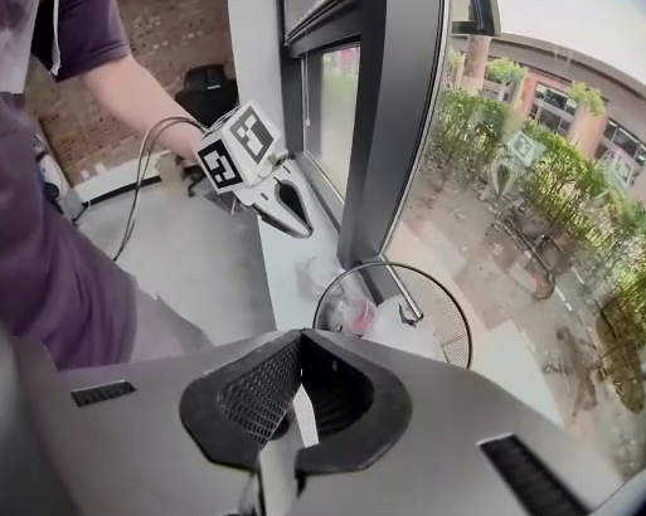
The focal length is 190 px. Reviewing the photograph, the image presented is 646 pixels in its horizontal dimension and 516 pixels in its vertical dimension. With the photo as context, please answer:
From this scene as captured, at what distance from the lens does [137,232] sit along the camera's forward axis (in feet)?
3.437

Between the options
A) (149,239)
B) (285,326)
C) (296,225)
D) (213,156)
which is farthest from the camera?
(149,239)

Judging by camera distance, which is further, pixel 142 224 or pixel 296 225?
pixel 142 224

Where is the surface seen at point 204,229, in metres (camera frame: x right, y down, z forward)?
(-0.790, -0.181, 1.115)

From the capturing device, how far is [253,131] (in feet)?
0.559

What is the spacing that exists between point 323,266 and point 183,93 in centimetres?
131.3

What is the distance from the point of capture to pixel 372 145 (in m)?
0.324

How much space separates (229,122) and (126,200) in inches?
84.48

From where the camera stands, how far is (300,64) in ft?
2.038

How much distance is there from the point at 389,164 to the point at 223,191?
328mm

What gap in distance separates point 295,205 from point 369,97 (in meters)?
0.242

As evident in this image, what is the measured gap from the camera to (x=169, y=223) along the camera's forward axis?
1118mm

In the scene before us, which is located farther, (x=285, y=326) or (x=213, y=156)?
(x=285, y=326)

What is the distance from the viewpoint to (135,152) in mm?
1162

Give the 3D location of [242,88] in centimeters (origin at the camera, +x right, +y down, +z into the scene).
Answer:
(-36.3, -80.9, 65.1)

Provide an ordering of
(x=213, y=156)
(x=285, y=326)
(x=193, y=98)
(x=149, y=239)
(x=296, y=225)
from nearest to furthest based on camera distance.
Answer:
(x=213, y=156)
(x=296, y=225)
(x=285, y=326)
(x=193, y=98)
(x=149, y=239)

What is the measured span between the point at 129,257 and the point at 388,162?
1590mm

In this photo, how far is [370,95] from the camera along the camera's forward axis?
0.879 feet

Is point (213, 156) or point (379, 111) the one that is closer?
point (213, 156)

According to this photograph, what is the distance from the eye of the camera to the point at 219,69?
0.743 m

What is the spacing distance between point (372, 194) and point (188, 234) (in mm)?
1214

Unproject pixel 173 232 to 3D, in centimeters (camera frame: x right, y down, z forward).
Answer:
(-104.4, -16.4, 108.1)

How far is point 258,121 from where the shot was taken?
0.175 m
